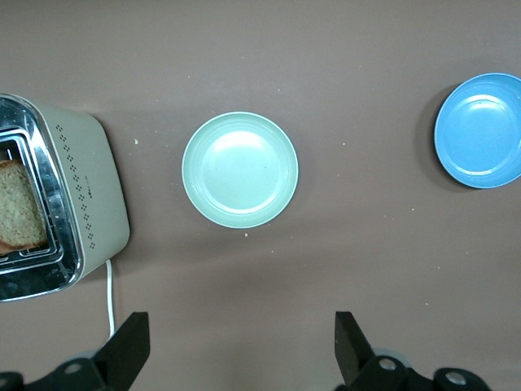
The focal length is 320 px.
> The toaster at 62,147, left or right of the fingertips, and how much? Roughly is fine.
Left by 24 cm.
> Could you tell me how far to the left or right the slice at 22,227 is from the fingers? Roughly is fine.
Left by 28 cm.
> For pointing straight at the toaster at 62,147, is the needed shift up or down in the camera frame?
Up.
> Give the up/down error between the gripper's forward axis and the slice at 22,227, measured in the wrist camera view. Roughly is fine.
Up by 1 cm.
> Give the depth of the toaster at 62,147 relative to the camera. Roughly is fine.
40 cm.
